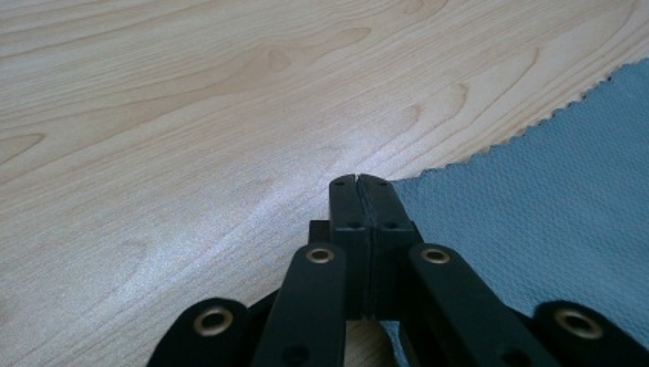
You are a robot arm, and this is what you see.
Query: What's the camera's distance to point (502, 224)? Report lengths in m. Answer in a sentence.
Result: Seen from the camera, point (502, 224) lies at a depth of 0.140 metres.
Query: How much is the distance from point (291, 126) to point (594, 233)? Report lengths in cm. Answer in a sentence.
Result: Point (291, 126) and point (594, 233) are 14.1 centimetres apart.
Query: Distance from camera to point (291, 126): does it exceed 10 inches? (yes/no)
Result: no
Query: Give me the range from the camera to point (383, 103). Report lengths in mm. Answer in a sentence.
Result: Point (383, 103) sits 163 millimetres from the camera.
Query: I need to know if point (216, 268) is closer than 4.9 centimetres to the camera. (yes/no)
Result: no
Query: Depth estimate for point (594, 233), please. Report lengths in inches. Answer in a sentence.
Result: The camera sees point (594, 233) at a depth of 5.6 inches.
